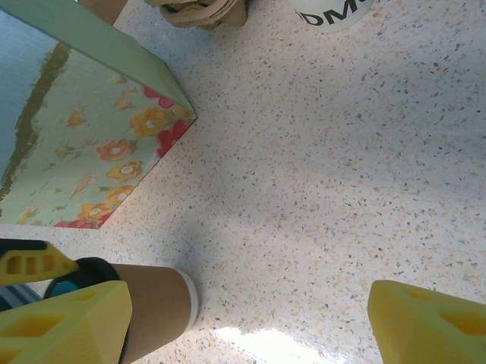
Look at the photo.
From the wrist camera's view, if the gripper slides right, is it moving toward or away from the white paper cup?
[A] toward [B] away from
A

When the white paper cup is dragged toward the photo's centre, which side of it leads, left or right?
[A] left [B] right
A

